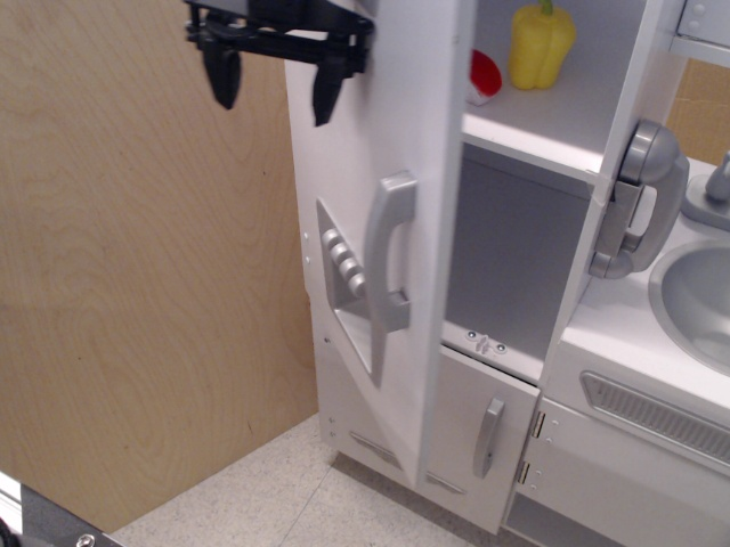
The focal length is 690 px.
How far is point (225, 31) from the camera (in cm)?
38.4
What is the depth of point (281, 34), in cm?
38.8
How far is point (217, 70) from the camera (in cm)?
39.1
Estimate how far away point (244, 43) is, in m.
0.39
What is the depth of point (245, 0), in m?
0.37
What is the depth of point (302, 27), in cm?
36.6
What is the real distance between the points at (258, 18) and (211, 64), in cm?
4.2
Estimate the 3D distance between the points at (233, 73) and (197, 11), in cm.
4.2
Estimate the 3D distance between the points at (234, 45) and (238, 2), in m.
0.02
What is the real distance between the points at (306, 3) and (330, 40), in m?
0.03
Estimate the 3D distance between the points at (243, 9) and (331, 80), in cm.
5.9
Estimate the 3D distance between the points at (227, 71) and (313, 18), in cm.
5.9
